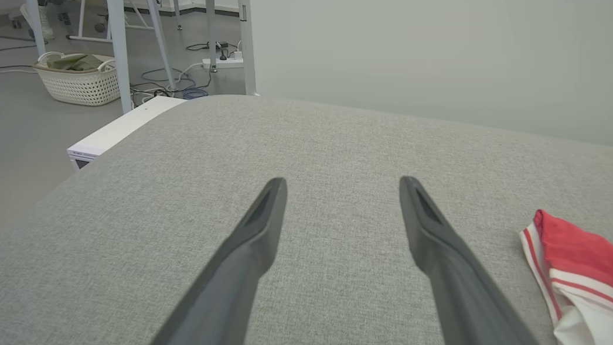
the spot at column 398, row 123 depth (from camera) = 0.425m.
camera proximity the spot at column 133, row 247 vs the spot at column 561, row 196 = The spot at column 133, row 247.
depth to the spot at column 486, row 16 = 0.530m.
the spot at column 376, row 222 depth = 0.258m.
